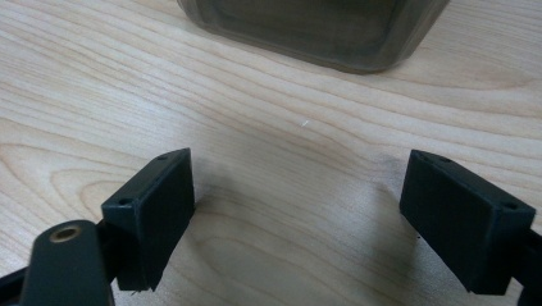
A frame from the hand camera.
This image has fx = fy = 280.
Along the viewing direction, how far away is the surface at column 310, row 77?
5.2 in
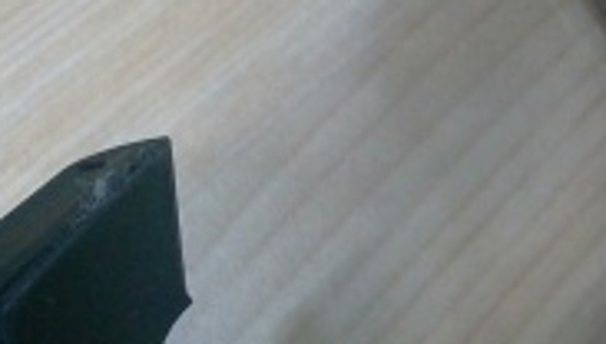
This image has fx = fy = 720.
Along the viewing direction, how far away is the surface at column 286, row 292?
5.0 in
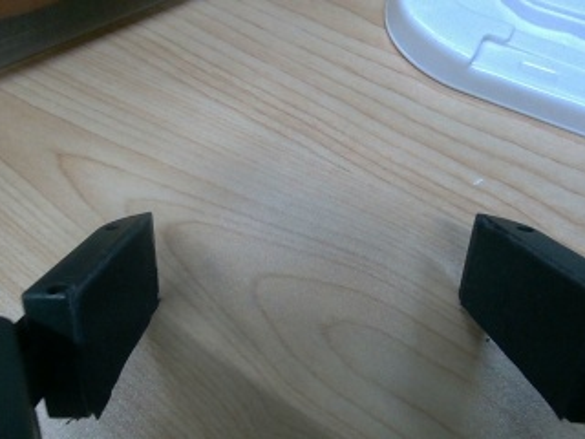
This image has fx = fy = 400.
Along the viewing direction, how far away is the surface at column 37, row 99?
5.3 in
